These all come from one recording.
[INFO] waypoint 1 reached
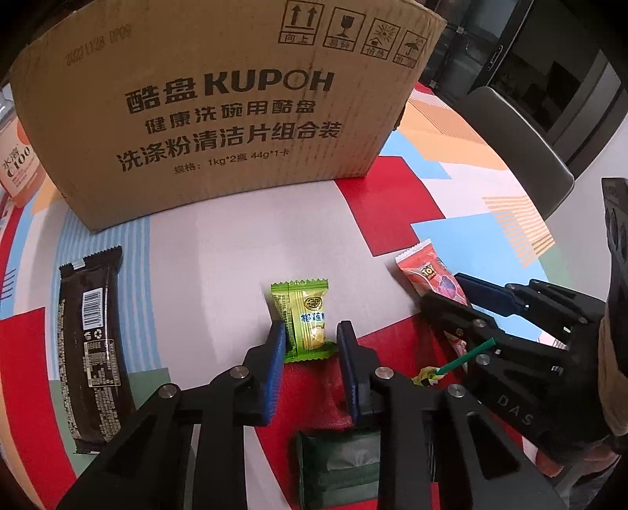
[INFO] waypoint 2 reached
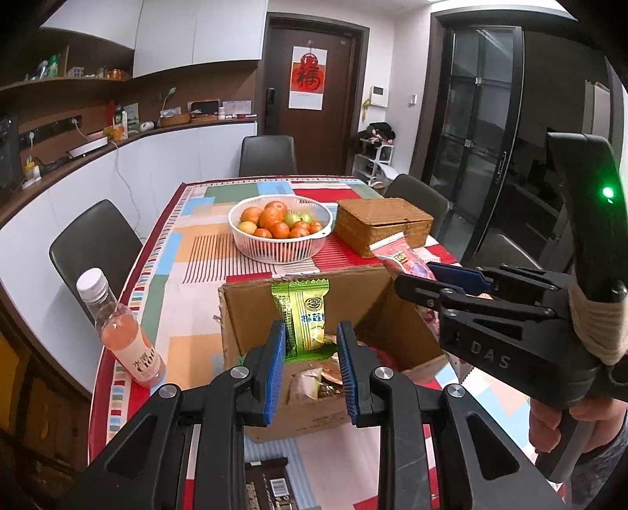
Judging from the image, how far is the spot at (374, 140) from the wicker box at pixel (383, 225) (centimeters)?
176.8
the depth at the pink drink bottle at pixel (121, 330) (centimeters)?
21.9
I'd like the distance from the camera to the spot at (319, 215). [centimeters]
65.2
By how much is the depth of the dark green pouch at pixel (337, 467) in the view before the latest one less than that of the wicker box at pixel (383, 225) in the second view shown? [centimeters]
46.6
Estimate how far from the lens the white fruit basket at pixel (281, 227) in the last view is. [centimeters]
52.7
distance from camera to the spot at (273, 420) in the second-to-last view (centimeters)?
10.7
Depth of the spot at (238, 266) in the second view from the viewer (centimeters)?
53.0
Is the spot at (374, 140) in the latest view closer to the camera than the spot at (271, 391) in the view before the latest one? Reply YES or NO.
NO
